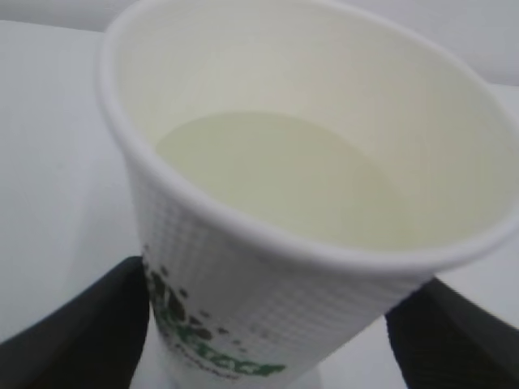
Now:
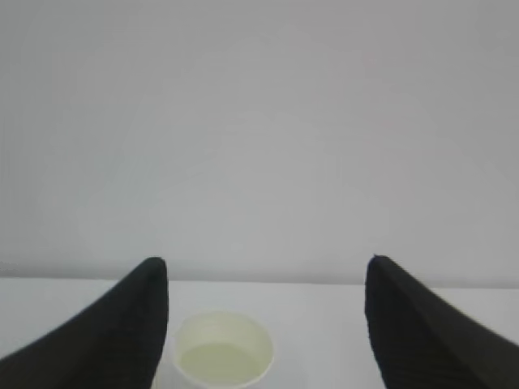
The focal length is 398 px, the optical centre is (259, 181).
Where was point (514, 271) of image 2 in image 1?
out of view
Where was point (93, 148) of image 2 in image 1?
out of view
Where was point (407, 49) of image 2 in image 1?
out of view
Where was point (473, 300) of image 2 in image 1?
out of view
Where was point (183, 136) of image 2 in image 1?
out of view
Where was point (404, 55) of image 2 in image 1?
out of view
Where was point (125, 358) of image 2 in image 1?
on the gripper
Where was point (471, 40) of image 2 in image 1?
out of view
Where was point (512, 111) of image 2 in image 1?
out of view
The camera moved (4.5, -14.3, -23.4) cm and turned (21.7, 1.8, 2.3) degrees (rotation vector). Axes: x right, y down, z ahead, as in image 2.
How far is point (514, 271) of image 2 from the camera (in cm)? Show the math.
Match in image 1: out of view, so can't triangulate
Depth: about 70.4 cm
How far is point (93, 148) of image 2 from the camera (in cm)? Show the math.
Match in image 1: out of view, so can't triangulate
Depth: about 53.5 cm
